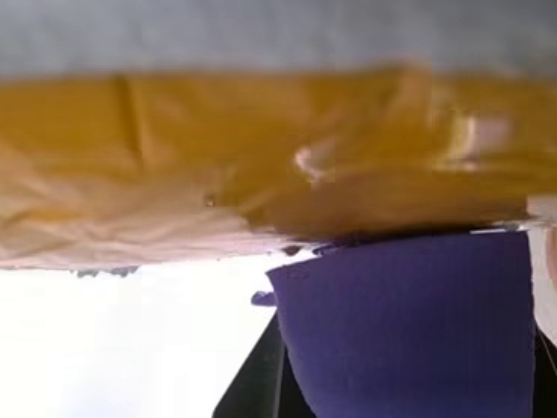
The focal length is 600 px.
How far off is point (544, 39) from whoever took this picture (cm)? Roughly is fine. Reply in plain English.
The camera is 4 cm from point (544, 39).
How far away from the viewer does point (328, 325) sit (cm)? Roughly is fine. Reply in plain English.
Depth: 6 cm.
Depth reading at point (500, 255) (cm)? Roughly is fine. Reply in plain English.
Approximately 6 cm.
the depth at point (524, 112) (cm)? Roughly is fine. Reply in plain English.
About 5 cm from the camera.
Tell me the distance between the camera and point (394, 17). In cm, please. Roughly is fine. Reply in plain English.
The camera is 4 cm from point (394, 17).
How far does the camera sit from point (479, 228) (cm)? Roughly is fine. Reply in plain English.
6 cm.
Estimate depth: point (255, 44). In cm, please. Roughly is fine. Reply in plain English.
That's 4 cm.
